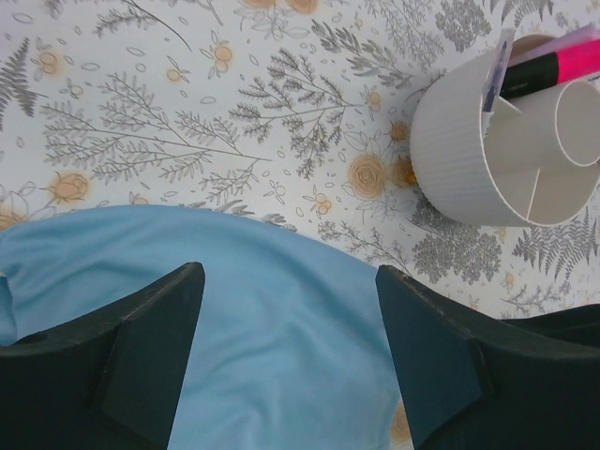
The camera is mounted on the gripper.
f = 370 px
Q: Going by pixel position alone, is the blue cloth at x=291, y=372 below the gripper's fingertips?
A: Yes
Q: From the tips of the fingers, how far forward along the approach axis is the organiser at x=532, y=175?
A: 12.9 cm
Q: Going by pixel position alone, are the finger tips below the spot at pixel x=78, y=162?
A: Yes
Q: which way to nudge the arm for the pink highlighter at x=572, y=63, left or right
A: Right
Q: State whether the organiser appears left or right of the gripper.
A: Right
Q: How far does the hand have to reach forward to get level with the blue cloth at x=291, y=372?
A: 1.5 cm
